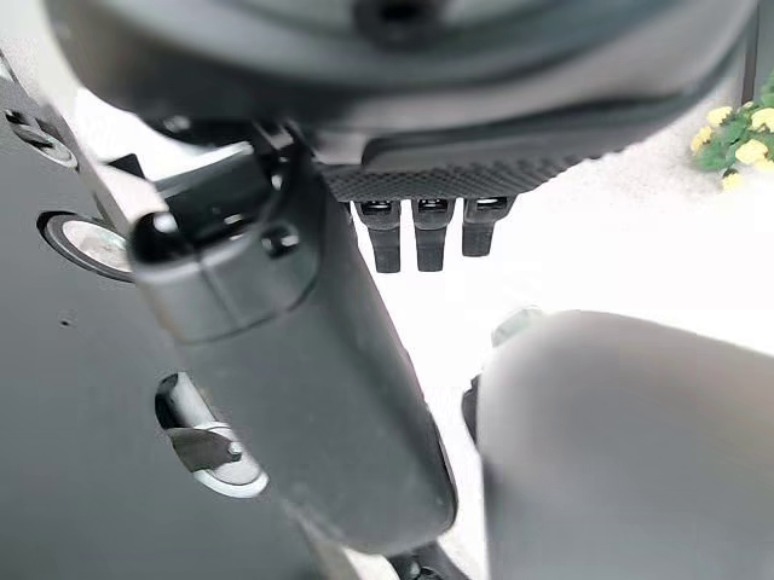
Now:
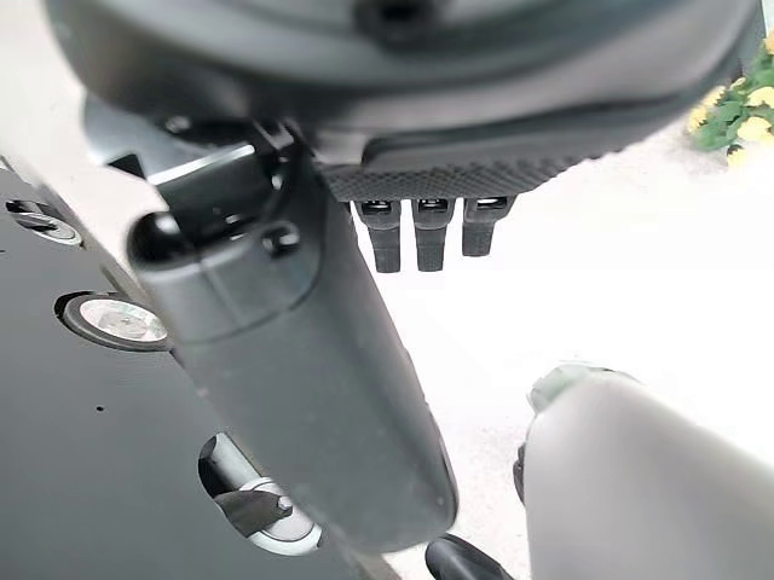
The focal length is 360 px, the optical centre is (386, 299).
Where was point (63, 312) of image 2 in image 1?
[45, 227]
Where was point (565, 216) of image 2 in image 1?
[559, 214]
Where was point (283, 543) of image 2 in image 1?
[228, 485]
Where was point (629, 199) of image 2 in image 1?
[623, 207]
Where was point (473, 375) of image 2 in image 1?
[442, 354]
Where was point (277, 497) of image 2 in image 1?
[228, 441]
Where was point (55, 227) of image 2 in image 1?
[52, 145]
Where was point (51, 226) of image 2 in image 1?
[48, 144]
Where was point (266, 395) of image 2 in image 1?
on the gripper
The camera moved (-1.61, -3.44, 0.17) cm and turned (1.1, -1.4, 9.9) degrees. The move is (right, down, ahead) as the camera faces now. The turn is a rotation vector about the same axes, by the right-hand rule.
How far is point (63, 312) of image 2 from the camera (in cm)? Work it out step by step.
Same point in image 1: (45, 227)
Lens distortion: small
With the camera's turn undone = (45, 227) rotated by (-1.1, 1.4, -9.9) degrees = (56, 293)
Shift in y = 293 − 312 = -19 px
Pixels from centre = 293 − 299 = -6 px
Depth = (focal length × move down − pixels from centre × move ahead) ÷ shift = (360 × (-3.44) − (-6) × 0.17) ÷ (-19) = (-1238.4 − (-1.02)) ÷ (-19) = -1237.38 ÷ (-19) = 65.1 cm
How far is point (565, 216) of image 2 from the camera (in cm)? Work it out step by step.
Same point in image 1: (559, 214)
Lens distortion: small
With the camera's turn undone = (559, 214) rotated by (-1.1, 1.4, -9.9) degrees = (552, 191)
Shift in y = 191 − 216 = -25 px
Pixels from centre = 191 − 299 = -108 px
Depth = (focal length × move down − pixels from centre × move ahead) ÷ shift = (360 × (-3.44) − (-108) × 0.17) ÷ (-25) = (-1238.4 − (-18.36)) ÷ (-25) = -1220.04 ÷ (-25) = 48.8 cm
